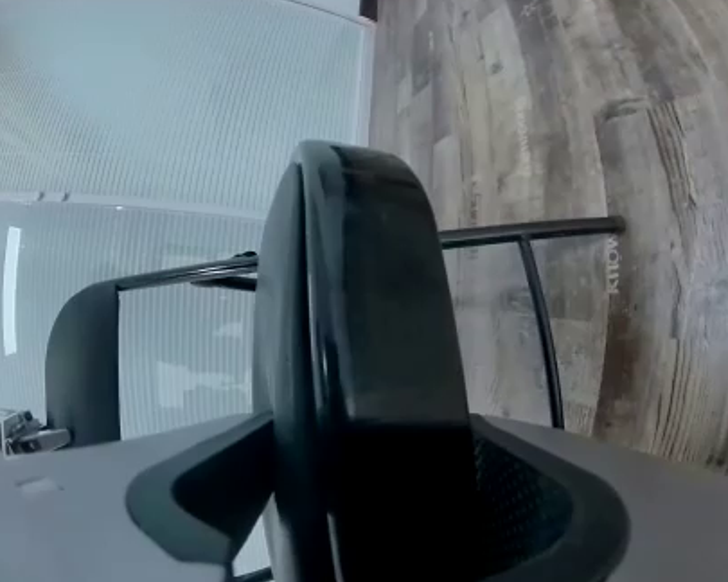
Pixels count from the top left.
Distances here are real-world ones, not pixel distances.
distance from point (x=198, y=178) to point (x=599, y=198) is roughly one hundred eight centimetres
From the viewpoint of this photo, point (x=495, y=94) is forty-nine centimetres away.
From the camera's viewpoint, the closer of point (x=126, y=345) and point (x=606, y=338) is point (x=606, y=338).
